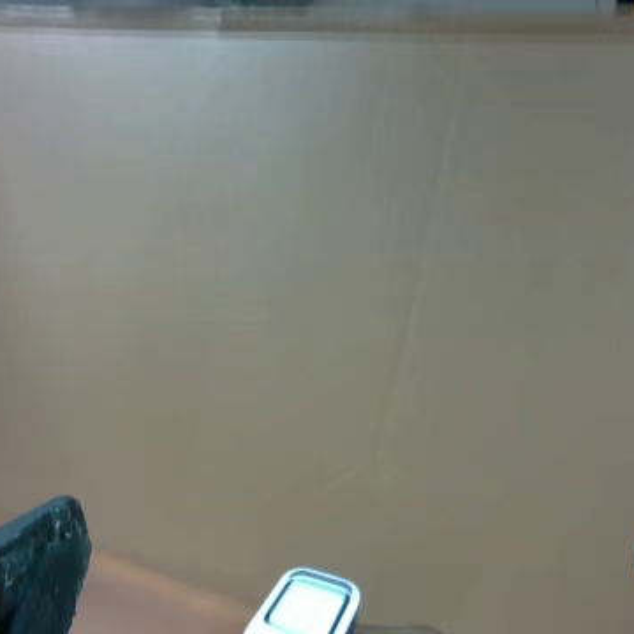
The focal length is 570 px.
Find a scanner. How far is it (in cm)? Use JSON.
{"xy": [309, 604], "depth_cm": 57.0}
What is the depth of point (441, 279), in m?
0.69
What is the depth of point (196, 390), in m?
0.78
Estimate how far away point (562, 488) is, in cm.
62.3
